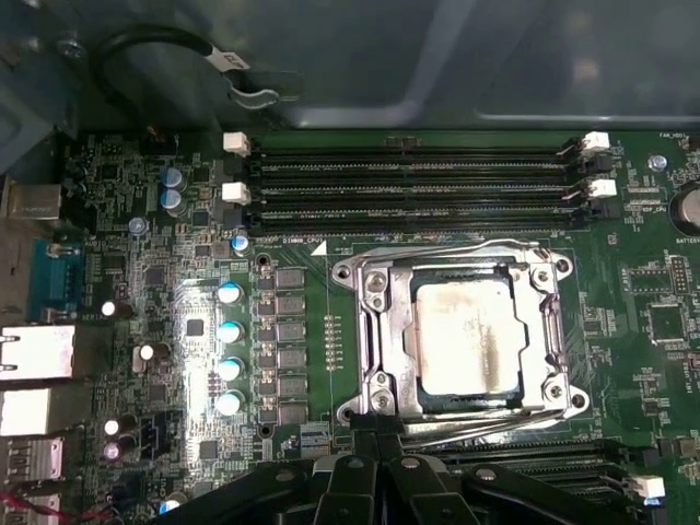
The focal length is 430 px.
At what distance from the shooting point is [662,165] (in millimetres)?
197

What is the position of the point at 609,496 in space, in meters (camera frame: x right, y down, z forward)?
(0.102, 0.089, 0.167)

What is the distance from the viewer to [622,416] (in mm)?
179

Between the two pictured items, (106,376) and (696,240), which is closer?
(106,376)

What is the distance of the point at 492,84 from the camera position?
16.5 cm

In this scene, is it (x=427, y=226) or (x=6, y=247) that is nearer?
(x=6, y=247)

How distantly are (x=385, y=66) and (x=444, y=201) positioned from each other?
0.06 metres

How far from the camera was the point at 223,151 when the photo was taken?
18.5 cm

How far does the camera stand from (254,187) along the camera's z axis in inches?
6.67

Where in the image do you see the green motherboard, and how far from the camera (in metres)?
(165, 317), 0.172 metres

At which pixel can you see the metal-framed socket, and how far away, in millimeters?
[377, 329], 172 millimeters

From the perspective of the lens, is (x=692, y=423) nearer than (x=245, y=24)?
No

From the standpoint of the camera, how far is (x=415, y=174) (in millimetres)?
186

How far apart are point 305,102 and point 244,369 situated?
4.37 inches

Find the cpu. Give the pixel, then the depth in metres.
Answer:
(465, 334), 0.172 metres

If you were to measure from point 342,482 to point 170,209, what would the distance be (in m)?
0.12

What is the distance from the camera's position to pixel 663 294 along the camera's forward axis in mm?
190

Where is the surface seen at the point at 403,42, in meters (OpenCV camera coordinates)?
(0.018, -0.075, 0.143)

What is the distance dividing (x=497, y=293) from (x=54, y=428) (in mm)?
166

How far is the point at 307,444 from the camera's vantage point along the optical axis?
16.8 centimetres
